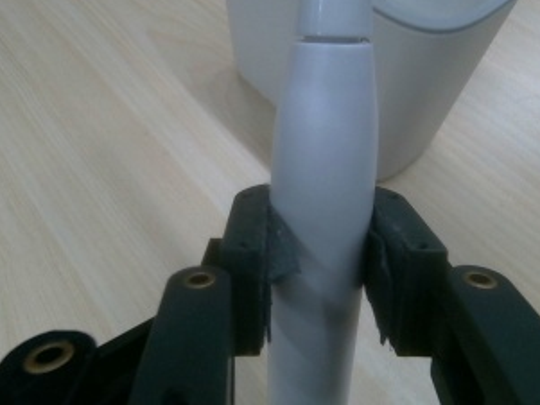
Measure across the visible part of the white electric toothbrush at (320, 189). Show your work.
Physical span: about 2.3 cm
Edge pixels: (271, 189), (373, 190)
Span in pixels = sqrt((373 - 271)^2 + (190 - 189)^2) = 102 px
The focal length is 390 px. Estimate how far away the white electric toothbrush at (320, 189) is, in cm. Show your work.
Depth = focal length * physical span / span in pixels = 390 * 2.3 / 102 = 8.8 cm
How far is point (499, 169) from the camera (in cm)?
24.5
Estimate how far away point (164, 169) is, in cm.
24.2
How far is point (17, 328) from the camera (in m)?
0.195
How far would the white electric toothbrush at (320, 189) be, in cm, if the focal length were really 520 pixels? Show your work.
Depth = focal length * physical span / span in pixels = 520 * 2.3 / 102 = 11.7 cm
